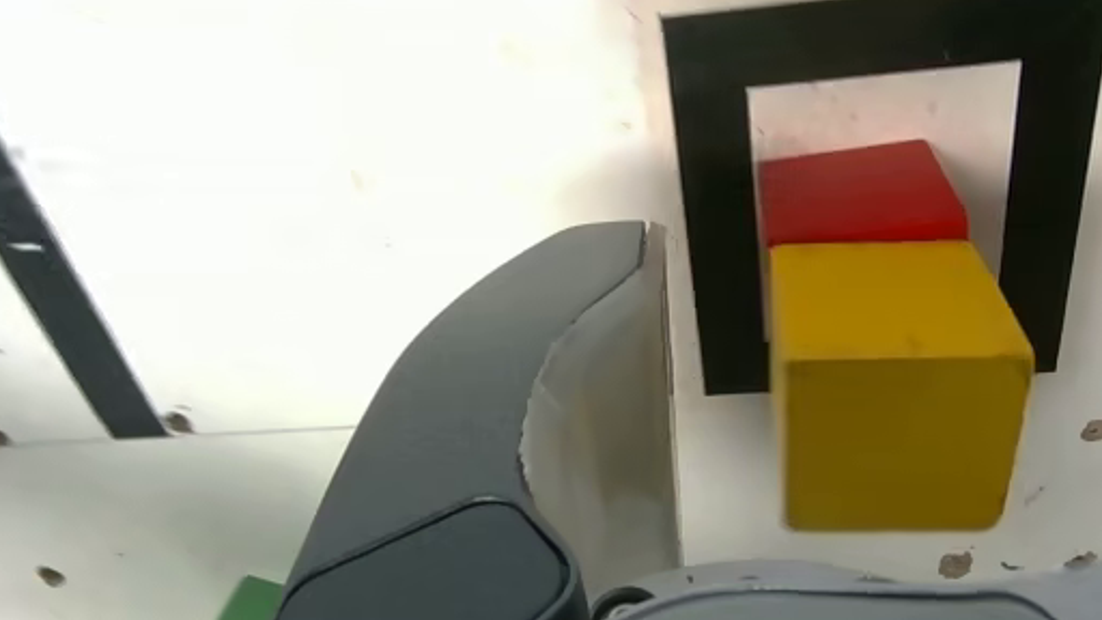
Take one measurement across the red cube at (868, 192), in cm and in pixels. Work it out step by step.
Actual span: about 4.0 cm
Edge pixels: (761, 198), (953, 188)
Span in the image = sqrt((953 - 761)^2 + (198 - 188)^2) = 192 px
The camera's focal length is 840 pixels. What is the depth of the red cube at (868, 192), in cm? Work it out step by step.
Depth = focal length * actual span / span in the image = 840 * 4.0 / 192 = 17.5 cm
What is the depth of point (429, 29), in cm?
19.0
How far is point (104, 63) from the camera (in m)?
0.199
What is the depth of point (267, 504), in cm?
27.6
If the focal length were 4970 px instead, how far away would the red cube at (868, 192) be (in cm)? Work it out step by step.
Depth = focal length * actual span / span in the image = 4970 * 4.0 / 192 = 103.5 cm
